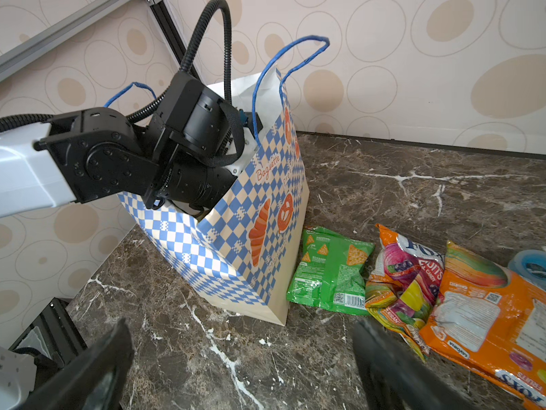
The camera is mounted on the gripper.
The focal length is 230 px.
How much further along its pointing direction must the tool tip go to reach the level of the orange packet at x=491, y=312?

126 millimeters in the pointing direction.

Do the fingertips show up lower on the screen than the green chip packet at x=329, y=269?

Yes.

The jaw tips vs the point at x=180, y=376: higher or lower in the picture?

In the picture, the jaw tips appear higher than the point at x=180, y=376.

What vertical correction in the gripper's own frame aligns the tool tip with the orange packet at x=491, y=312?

The up/down move of the end effector in its own frame that lines it up with the orange packet at x=491, y=312 is 147 millimeters down.

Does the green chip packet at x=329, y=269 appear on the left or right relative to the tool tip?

That's right.

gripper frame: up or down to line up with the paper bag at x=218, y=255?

In the gripper frame, pointing straight at the paper bag at x=218, y=255 requires the gripper to move down.

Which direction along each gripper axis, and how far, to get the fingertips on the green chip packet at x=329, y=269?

It's 140 millimeters right, 169 millimeters down and 221 millimeters forward in the gripper's frame.

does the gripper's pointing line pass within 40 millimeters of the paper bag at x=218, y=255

no

